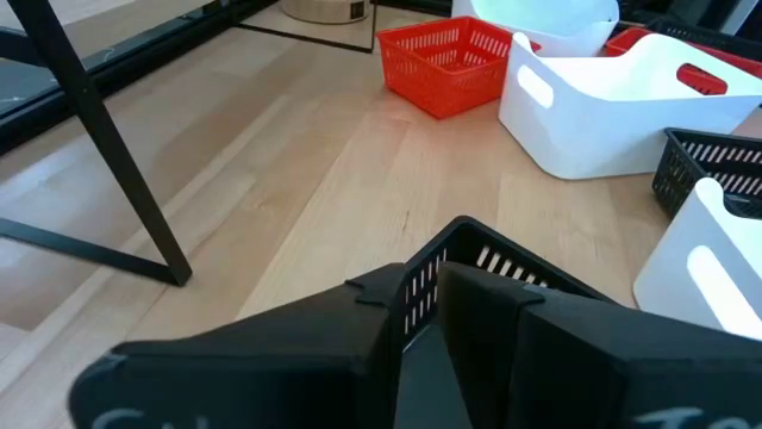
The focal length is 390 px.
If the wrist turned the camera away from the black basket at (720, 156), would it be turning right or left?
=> left
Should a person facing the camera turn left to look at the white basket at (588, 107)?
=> yes
